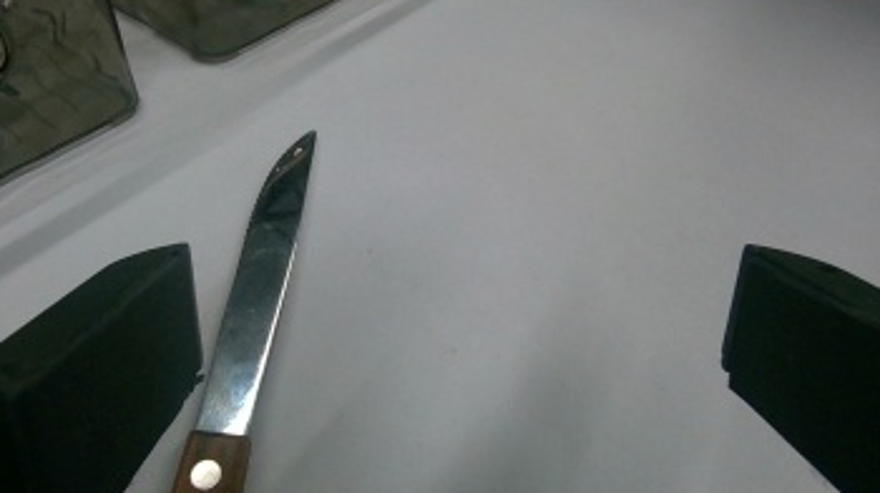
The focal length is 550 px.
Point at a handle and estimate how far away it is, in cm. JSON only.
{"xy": [212, 471], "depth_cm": 11.6}
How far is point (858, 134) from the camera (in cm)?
23.7
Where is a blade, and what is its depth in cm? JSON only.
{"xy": [262, 270], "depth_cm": 15.2}
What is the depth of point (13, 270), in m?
0.146
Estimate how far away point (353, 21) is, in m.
0.247
